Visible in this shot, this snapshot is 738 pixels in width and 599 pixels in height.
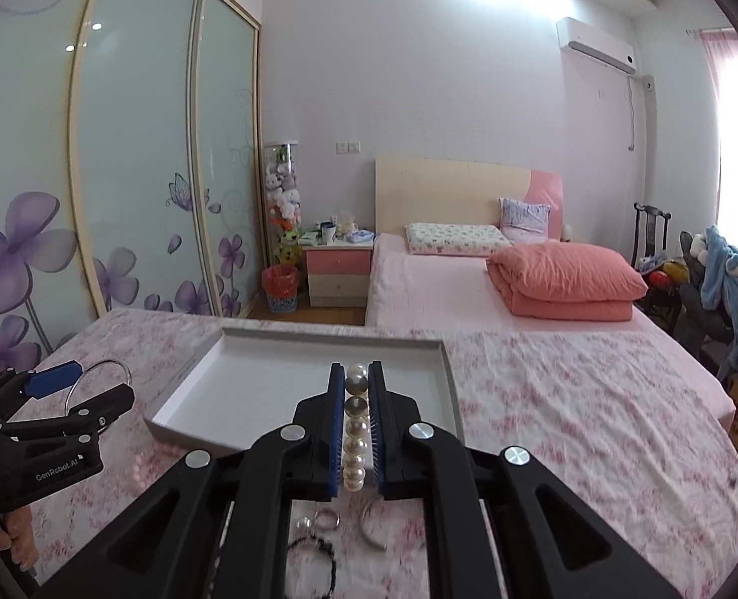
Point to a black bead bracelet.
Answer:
(313, 570)

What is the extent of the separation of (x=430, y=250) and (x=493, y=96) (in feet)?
4.447

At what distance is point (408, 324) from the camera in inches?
44.32

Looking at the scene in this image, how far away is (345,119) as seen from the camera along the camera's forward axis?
6.481 feet

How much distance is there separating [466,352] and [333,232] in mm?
1786

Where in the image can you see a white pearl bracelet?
(355, 439)

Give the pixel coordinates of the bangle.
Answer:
[120,367]

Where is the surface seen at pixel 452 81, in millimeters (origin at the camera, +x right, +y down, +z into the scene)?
(629, -1593, 1805)

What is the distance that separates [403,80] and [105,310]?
89.24 inches

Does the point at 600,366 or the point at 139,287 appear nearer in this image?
the point at 600,366

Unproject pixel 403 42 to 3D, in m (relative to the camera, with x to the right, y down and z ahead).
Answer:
(0.283, -1.895, 1.693)

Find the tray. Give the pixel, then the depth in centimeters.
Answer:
[450, 386], 33.6 centimeters

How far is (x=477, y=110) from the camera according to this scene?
6.179 feet

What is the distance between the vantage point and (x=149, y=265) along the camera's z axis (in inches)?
43.07

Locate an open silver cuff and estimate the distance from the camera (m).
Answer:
[370,525], 0.205 m

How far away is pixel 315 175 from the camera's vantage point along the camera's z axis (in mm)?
2154

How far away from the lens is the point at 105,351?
0.396 meters

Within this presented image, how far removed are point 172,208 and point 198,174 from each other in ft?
0.824

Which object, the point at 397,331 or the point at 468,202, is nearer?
the point at 397,331

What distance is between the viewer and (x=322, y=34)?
1.679 metres

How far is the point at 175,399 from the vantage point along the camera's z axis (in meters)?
0.310

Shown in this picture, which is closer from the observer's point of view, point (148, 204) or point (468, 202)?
point (148, 204)
